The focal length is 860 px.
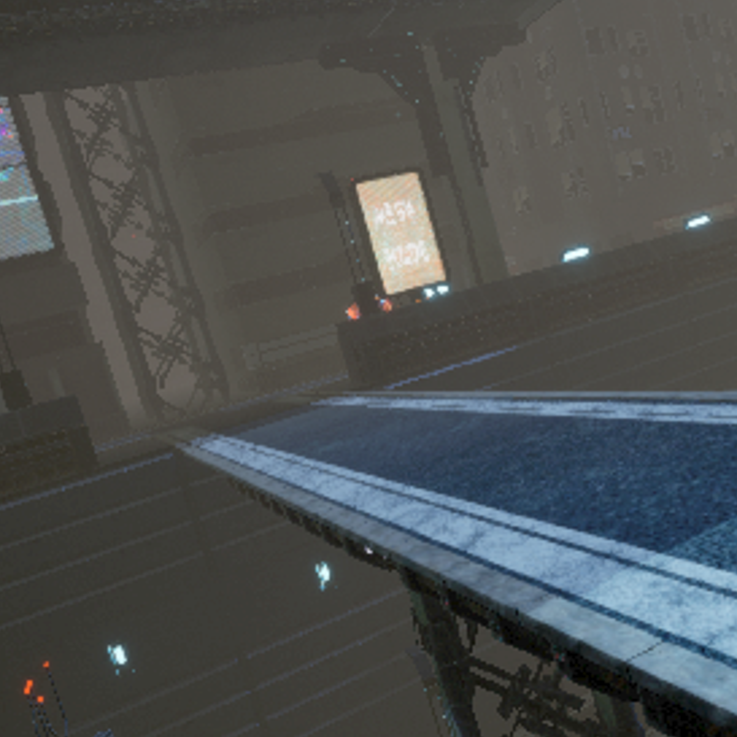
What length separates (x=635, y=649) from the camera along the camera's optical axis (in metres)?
4.49

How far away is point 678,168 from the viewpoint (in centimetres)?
4333

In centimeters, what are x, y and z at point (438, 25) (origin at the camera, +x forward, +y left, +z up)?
(3060, -267, 1197)

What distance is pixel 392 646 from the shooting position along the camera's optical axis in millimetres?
25923

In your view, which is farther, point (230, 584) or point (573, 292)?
point (573, 292)

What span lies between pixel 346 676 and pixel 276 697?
2116mm

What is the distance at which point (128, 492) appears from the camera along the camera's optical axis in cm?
2384

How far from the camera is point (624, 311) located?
29.0 meters

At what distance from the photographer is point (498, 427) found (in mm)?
12632

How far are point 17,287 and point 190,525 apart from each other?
1372 cm

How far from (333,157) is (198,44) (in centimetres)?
1032

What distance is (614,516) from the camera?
271 inches

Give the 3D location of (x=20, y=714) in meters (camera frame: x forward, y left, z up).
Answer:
(23.15, 8.46, -8.70)

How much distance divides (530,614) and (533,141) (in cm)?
4175

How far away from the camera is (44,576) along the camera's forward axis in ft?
76.1

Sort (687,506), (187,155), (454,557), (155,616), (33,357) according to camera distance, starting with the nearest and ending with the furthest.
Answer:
1. (687,506)
2. (454,557)
3. (155,616)
4. (33,357)
5. (187,155)

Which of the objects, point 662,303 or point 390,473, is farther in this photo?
point 662,303

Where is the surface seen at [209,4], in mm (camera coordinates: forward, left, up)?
(25619, 4211, 10180)

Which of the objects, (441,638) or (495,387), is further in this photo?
(495,387)

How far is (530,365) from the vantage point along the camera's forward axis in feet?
90.6

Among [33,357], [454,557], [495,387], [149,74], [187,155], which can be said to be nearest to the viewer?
[454,557]

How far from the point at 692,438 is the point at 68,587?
744 inches

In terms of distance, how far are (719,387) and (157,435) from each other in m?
19.6
